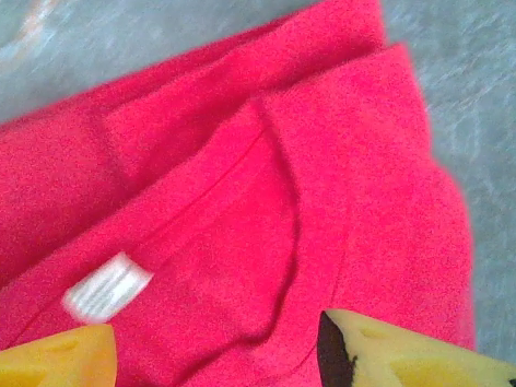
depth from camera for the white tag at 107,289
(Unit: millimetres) 151 mm.
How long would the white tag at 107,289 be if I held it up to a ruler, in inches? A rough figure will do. 1 in.
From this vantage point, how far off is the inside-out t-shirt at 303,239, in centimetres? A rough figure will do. 18 cm.
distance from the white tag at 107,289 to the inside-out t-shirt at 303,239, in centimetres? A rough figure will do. 8 cm.
